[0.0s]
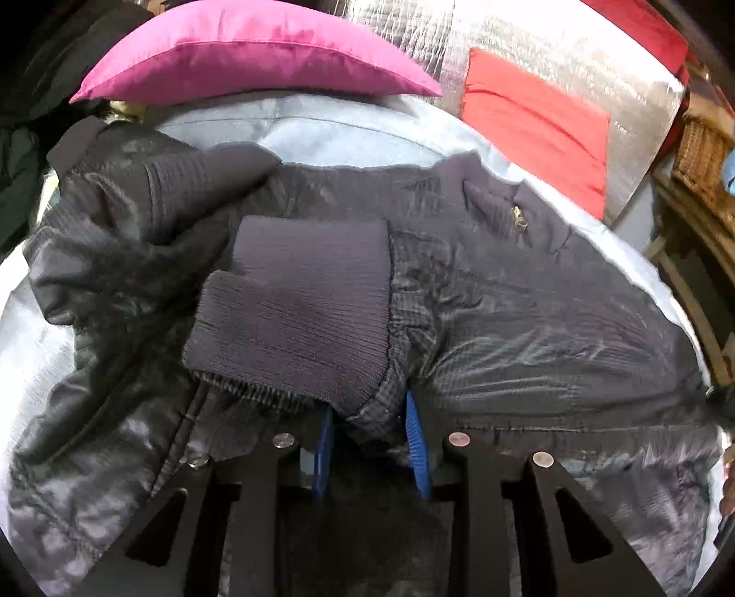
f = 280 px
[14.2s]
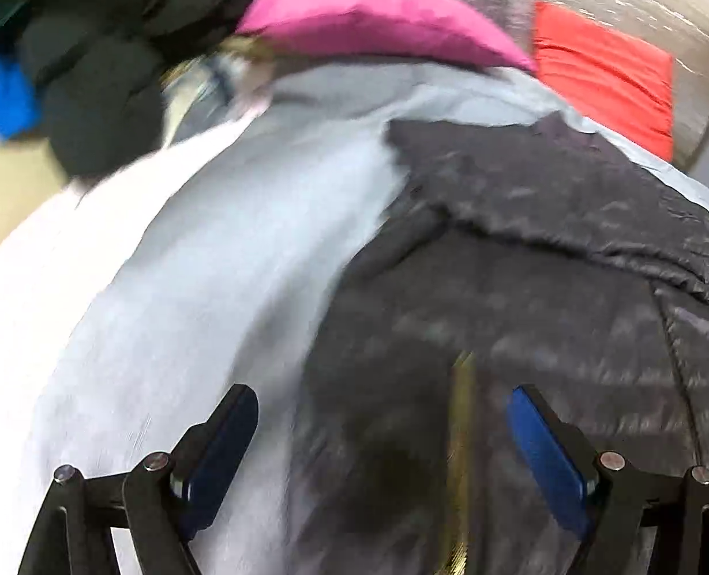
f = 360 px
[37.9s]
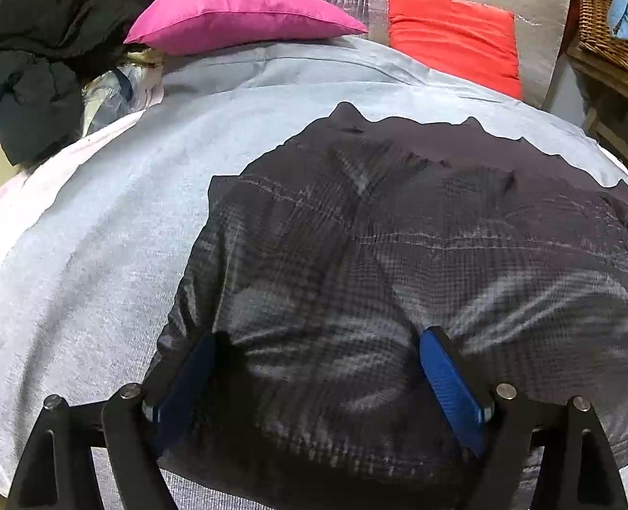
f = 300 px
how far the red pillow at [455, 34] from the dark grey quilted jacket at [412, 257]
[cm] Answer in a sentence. The 3D distance between the red pillow at [455, 34] and the dark grey quilted jacket at [412, 257] comes to 80.1 centimeters.
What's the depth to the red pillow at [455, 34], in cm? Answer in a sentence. Relative to the camera, the red pillow at [455, 34] sits at a depth of 56.4 centimeters.
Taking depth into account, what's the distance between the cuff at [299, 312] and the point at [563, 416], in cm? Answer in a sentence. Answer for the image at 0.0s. The distance of the cuff at [299, 312] from the point at [563, 416] is about 15.1 centimeters.
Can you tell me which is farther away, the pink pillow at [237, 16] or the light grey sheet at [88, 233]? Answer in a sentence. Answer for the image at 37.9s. Of the pink pillow at [237, 16] and the light grey sheet at [88, 233], the camera is farther from the pink pillow.
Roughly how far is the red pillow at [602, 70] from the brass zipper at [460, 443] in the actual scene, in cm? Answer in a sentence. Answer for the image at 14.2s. The red pillow at [602, 70] and the brass zipper at [460, 443] sit about 88.1 centimeters from each other.
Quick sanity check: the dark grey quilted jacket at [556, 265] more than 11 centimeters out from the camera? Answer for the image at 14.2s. Yes
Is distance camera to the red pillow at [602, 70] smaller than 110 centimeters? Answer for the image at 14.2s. Yes
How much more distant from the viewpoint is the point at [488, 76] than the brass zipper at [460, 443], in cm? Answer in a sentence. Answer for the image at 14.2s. The point at [488, 76] sits deeper in the scene than the brass zipper at [460, 443], by 30.6 centimeters.
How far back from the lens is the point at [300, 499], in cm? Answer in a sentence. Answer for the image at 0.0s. The distance between the lens and the point at [300, 499] is 6.2 centimeters.
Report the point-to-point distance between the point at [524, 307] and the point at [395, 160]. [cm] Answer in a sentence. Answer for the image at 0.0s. The segment joining the point at [524, 307] and the point at [395, 160] has a length of 22.6 centimeters.
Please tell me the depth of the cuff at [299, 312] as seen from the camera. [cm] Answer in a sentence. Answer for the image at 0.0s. Measured from the camera, the cuff at [299, 312] is 11.6 centimeters away.
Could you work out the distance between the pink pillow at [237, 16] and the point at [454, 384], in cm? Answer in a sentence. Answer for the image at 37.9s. The straight-line distance between the pink pillow at [237, 16] and the point at [454, 384] is 49.2 centimeters.
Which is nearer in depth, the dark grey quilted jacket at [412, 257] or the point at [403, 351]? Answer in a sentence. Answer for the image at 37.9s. Of the dark grey quilted jacket at [412, 257] and the point at [403, 351], the shallower in depth is the point at [403, 351].
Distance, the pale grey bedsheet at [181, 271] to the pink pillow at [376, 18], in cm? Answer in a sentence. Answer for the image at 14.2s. A string stretched from the pale grey bedsheet at [181, 271] to the pink pillow at [376, 18] would measure 35.5 centimeters.
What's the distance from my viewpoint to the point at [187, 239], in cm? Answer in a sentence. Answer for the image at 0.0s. From the lens, the point at [187, 239] is about 14.3 centimeters away.
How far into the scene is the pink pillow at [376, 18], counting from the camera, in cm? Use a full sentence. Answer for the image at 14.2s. The camera's distance to the pink pillow at [376, 18] comes out to 33.4 centimeters.
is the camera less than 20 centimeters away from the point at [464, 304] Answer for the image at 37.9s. Yes
